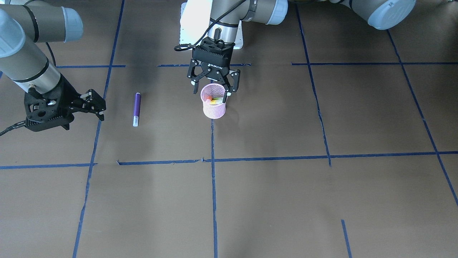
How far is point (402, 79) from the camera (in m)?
1.013
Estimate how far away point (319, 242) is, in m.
0.744
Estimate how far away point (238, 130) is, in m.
0.885
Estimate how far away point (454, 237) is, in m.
0.765
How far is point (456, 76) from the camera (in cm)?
103.3
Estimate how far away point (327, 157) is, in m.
0.852
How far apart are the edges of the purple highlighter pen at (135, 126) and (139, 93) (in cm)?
13.3
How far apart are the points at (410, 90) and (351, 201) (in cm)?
55.0
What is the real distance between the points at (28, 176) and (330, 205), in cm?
96.5
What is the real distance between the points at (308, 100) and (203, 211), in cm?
56.5
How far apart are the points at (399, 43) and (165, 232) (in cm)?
121.4
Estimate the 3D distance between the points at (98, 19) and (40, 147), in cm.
59.4
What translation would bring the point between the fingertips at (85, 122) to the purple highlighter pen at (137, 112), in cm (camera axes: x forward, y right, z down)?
21.5, 6.0, -4.1
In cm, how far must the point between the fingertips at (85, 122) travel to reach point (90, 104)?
7.1
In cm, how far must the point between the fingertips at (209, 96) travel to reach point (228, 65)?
12.0
